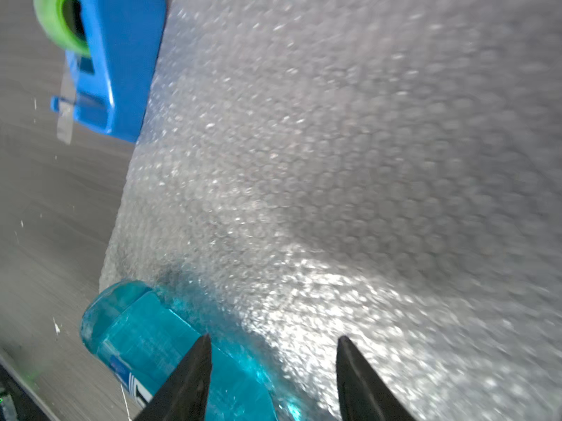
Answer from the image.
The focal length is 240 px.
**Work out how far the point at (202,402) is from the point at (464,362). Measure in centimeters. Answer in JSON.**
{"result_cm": 13.1}

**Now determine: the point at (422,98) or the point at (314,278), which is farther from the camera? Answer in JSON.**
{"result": "point at (314,278)"}

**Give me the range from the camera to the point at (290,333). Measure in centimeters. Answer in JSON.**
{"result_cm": 16.2}

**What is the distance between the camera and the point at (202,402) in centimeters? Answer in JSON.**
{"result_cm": 8.3}

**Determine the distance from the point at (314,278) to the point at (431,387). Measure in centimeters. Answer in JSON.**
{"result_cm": 8.3}

